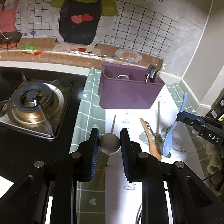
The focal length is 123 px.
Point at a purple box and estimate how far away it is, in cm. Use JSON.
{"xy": [128, 89], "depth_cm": 33.0}
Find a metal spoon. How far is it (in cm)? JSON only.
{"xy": [109, 143], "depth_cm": 10.7}
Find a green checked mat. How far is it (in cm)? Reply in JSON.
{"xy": [86, 104], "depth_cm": 34.8}
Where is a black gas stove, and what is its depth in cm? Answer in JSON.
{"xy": [32, 102], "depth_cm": 28.3}
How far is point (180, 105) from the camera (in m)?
0.47
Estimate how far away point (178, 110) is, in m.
0.44
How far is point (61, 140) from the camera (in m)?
0.26
